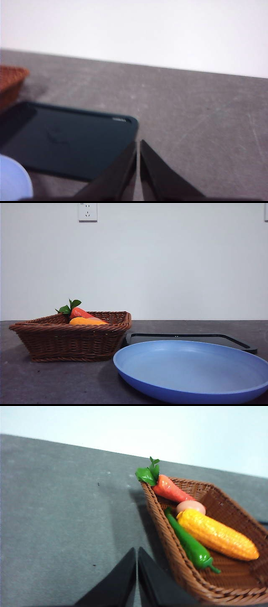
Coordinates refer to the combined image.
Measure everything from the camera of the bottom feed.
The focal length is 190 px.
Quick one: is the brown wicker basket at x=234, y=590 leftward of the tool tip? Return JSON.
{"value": false}
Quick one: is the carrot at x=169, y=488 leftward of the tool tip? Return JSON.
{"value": false}
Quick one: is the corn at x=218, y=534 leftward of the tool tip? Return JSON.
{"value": false}
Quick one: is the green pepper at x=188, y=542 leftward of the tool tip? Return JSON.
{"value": false}
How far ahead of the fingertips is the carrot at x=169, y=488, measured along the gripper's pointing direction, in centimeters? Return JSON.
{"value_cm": 26.8}
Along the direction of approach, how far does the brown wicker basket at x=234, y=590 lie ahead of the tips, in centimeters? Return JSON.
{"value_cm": 4.6}
